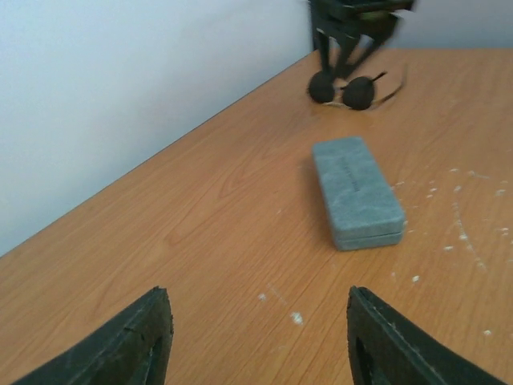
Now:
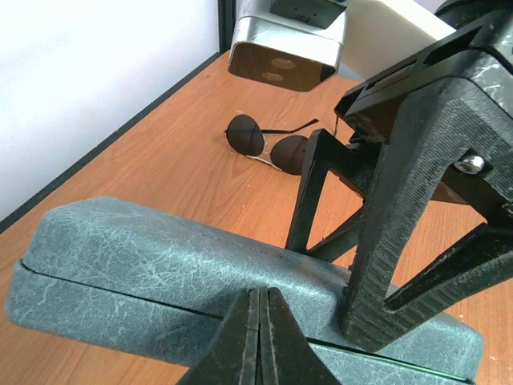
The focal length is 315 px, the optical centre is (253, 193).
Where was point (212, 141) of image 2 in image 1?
[298, 98]
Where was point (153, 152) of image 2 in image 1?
[254, 108]
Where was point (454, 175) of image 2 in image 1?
out of view
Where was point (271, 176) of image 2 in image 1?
[342, 112]
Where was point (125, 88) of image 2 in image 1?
[238, 72]
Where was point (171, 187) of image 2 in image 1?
[265, 123]
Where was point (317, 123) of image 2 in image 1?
[390, 79]
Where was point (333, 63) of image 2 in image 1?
out of view
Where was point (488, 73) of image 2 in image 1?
out of view
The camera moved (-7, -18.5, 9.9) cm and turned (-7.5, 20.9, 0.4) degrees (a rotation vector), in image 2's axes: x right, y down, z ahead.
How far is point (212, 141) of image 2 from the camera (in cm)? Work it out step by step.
Match in image 1: (298, 98)
Lens distortion: small
Without the rotation = (298, 98) rotated by (7.5, -20.9, -0.4) degrees = (180, 49)
Parallax in y = 49 - 141 = -92 px
Pixels from centre = 49 - 193 = -144 px
Depth = (focal length * move down - pixels from centre * move ahead) / parallax = (315 * (-18.5) - (-144) * 9.9) / (-92) = (-5827.5 - (-1425.6)) / (-92) = -4401.9 / (-92) = 47.8 cm
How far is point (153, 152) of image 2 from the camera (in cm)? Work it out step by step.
Match in image 1: (254, 108)
Lens distortion: small
Without the rotation = (254, 108) rotated by (7.5, -20.9, -0.4) degrees = (130, 54)
Parallax in y = 54 - 152 = -98 px
Pixels from centre = 54 - 193 = -139 px
Depth = (focal length * move down - pixels from centre * move ahead) / parallax = (315 * (-18.5) - (-139) * 9.9) / (-98) = (-5827.5 - (-1376.1)) / (-98) = -4451.4 / (-98) = 45.4 cm
